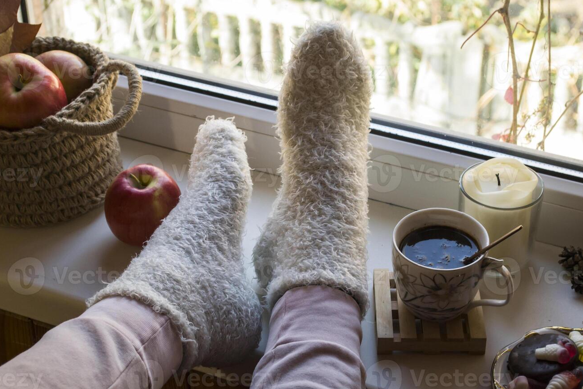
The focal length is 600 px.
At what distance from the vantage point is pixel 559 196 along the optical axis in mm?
697

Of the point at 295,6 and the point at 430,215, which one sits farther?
the point at 295,6

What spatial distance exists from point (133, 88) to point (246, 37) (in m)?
0.22

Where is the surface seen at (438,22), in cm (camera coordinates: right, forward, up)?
(18, 72, 21)

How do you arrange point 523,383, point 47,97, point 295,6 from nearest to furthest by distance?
1. point 523,383
2. point 47,97
3. point 295,6

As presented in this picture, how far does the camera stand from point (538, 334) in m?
0.58

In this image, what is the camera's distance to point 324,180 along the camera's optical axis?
63 cm

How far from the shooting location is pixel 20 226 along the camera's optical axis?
2.42 feet

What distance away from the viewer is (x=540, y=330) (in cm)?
59

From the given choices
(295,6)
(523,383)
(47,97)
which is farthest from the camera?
(295,6)

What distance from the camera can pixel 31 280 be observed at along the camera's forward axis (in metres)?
0.71

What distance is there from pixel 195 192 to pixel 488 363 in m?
0.36

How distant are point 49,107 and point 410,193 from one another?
1.47 ft

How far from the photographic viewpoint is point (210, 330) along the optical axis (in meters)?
0.57

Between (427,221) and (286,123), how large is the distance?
0.69 ft

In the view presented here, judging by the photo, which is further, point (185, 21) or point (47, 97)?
point (185, 21)

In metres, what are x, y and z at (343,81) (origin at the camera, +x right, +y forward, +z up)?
(0.06, 0.69, 0.13)

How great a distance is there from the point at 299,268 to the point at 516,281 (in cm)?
27

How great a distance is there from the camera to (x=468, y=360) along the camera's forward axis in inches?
23.8

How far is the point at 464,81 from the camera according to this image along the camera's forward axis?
75cm

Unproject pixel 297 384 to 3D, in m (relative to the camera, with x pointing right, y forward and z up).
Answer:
(0.00, 0.46, -0.14)

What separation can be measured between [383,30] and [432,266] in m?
0.34

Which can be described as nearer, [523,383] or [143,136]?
[523,383]
